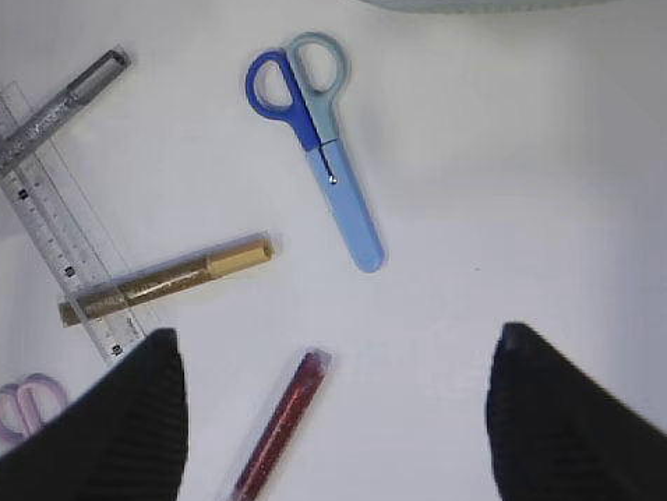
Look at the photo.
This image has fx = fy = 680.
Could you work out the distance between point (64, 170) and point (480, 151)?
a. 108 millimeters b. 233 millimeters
b
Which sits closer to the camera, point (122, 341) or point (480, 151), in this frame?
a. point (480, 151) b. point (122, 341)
a
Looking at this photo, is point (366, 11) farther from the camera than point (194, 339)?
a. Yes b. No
b
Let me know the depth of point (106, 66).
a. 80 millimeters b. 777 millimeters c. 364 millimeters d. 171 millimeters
c
